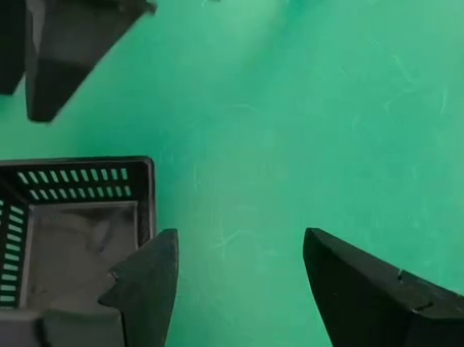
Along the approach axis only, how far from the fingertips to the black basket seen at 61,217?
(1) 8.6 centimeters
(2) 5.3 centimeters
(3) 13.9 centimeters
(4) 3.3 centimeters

3

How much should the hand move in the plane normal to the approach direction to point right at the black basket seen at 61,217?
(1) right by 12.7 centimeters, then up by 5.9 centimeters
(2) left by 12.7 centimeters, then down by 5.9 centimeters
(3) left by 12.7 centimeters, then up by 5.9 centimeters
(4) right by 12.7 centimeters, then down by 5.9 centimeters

2

